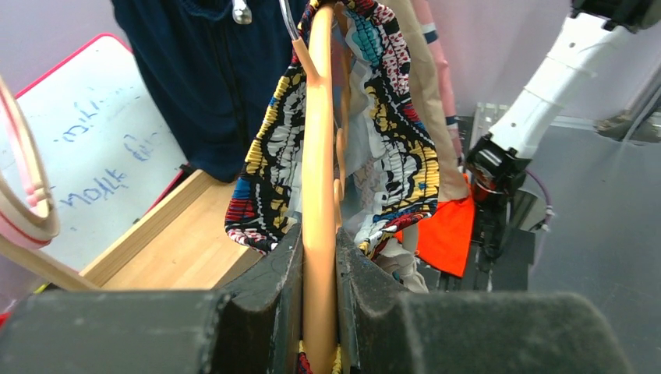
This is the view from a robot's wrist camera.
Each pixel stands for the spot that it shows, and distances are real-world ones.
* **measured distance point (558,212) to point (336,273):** 64.7 cm.
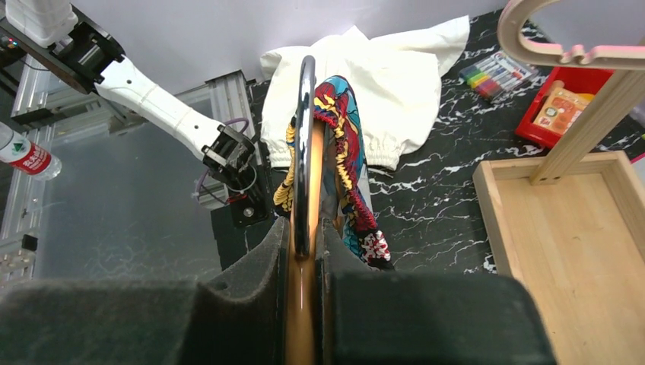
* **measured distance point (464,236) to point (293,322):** 53.1 cm.
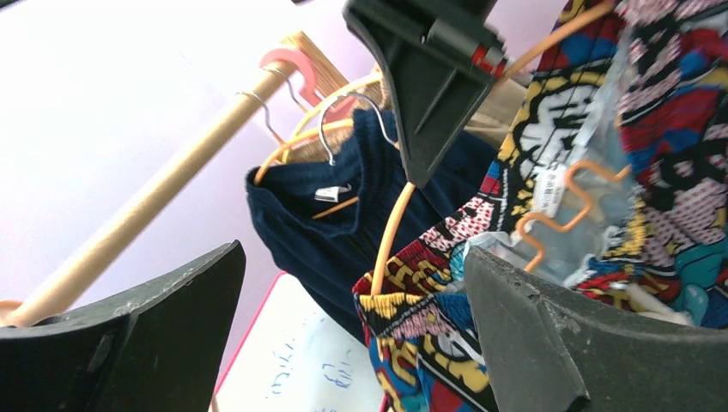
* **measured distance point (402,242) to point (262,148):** 56.6 cm.
